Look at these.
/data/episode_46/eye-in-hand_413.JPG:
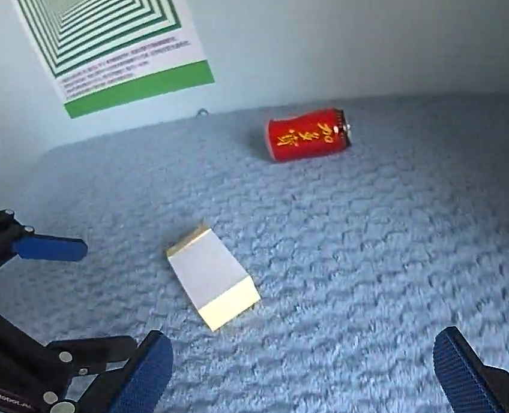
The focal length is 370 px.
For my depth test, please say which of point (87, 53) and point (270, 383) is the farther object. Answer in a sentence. Checking point (87, 53) against point (270, 383), the farther from the camera turns out to be point (87, 53).
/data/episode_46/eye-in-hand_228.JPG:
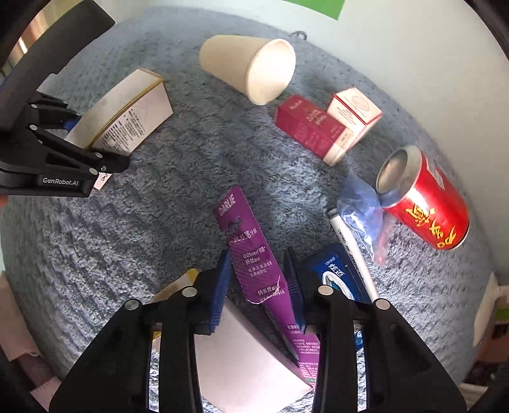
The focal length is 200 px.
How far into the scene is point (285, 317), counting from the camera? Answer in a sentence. In this image, the depth of point (285, 317) is roughly 10.3 cm.
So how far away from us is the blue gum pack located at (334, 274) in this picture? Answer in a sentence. The photo places the blue gum pack located at (334, 274) at a depth of 11.9 cm.
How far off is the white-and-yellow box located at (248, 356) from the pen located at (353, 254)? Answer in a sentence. The Euclidean distance from the pen located at (353, 254) to the white-and-yellow box located at (248, 356) measures 10.1 cm.
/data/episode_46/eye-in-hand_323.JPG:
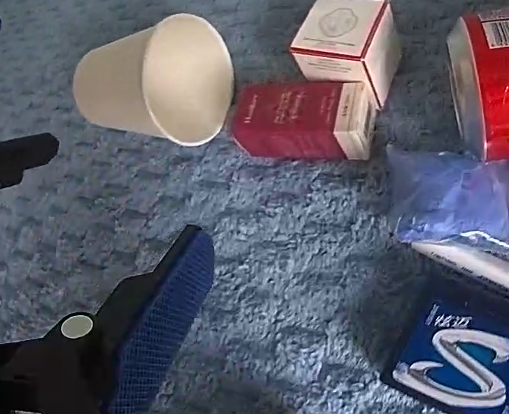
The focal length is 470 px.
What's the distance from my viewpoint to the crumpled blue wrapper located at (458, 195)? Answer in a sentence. The photo places the crumpled blue wrapper located at (458, 195) at a depth of 17.2 cm.
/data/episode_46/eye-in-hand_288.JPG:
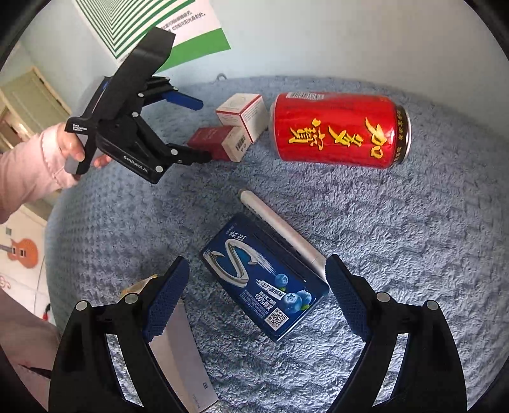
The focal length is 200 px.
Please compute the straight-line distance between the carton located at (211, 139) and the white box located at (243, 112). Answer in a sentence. distance from the carton located at (211, 139) to the white box located at (243, 112) is roughly 4.5 cm
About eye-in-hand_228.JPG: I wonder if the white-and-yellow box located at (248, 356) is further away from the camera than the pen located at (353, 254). No.
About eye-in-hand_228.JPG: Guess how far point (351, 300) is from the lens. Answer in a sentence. Point (351, 300) is at a depth of 6.9 cm.
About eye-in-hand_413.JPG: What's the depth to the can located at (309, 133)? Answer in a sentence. The can located at (309, 133) lies at roughly 47.5 cm from the camera.
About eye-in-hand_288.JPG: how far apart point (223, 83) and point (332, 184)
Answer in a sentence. Measured point to point, point (223, 83) and point (332, 184) are 32.4 cm apart.
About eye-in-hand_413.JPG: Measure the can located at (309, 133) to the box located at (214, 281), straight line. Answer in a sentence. The distance from the can located at (309, 133) to the box located at (214, 281) is 23.7 cm.
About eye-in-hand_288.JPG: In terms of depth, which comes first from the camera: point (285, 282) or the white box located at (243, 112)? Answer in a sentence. The nearer to the camera, of point (285, 282) and the white box located at (243, 112), is point (285, 282).
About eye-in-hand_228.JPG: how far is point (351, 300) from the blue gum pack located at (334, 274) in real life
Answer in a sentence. Between the blue gum pack located at (334, 274) and point (351, 300), the distance is 5.2 cm.
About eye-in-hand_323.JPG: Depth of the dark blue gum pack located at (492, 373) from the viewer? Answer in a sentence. Looking through the camera, the dark blue gum pack located at (492, 373) is about 15.0 cm away.
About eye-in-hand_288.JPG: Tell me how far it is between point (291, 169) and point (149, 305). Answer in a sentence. Measured in 3D, the distance from point (291, 169) to point (149, 305) is 15.9 cm.
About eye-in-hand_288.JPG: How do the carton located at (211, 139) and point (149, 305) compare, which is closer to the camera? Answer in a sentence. Comparing how far the carton located at (211, 139) and point (149, 305) are from the camera, the nearer is point (149, 305).
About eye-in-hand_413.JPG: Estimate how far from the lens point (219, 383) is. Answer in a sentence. The distance between the lens and point (219, 383) is 30.3 cm.
